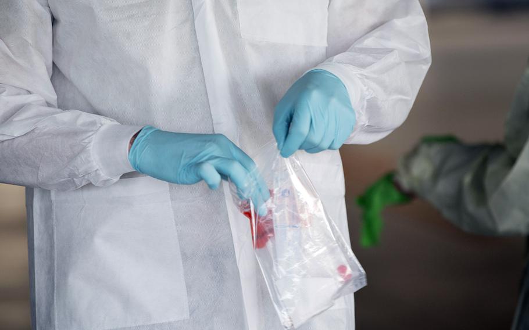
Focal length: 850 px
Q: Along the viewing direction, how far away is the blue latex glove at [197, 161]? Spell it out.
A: Ninety-nine centimetres.
